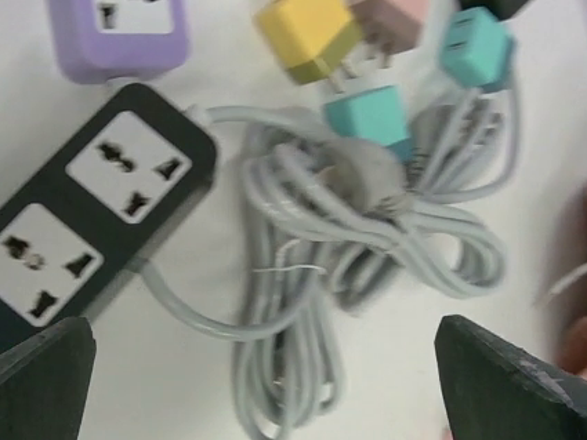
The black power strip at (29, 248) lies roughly 4 in from the fingertips.
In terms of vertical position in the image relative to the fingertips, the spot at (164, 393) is further down.
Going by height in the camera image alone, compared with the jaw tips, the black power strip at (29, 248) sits higher.
